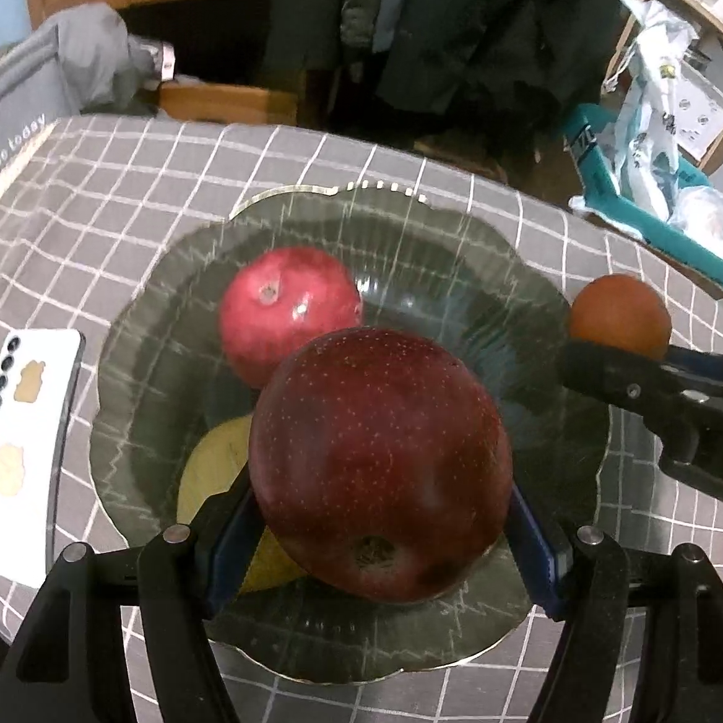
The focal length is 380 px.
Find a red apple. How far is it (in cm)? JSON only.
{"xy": [286, 312], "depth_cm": 15.8}
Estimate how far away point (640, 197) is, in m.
0.42
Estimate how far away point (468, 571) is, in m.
0.08
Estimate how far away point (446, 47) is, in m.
0.33
